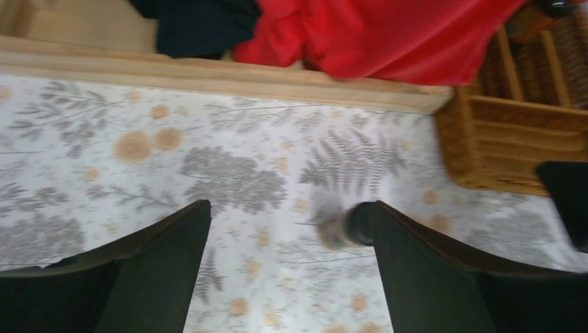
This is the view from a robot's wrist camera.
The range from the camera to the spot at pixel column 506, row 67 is 18 inches.
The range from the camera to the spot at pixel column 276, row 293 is 13 inches.
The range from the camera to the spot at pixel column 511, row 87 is 17 inches.
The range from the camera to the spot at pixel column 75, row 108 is 14 inches.
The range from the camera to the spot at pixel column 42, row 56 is 13 inches.
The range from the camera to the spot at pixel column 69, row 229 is 12 inches.
